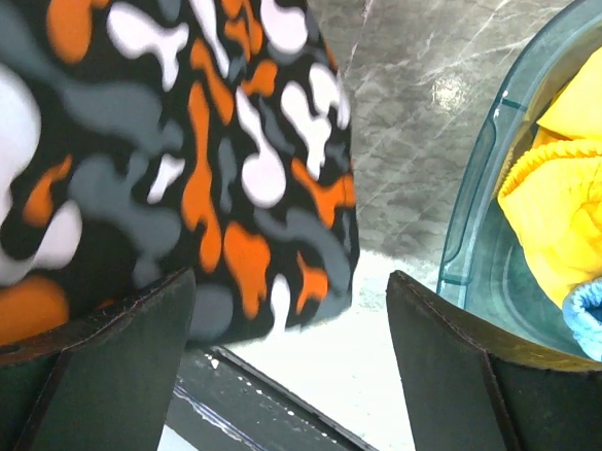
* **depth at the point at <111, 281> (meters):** 0.12
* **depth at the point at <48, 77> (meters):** 0.10
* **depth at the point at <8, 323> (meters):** 0.09
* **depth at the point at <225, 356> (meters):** 0.43
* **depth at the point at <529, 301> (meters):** 0.29
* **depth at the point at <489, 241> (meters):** 0.28
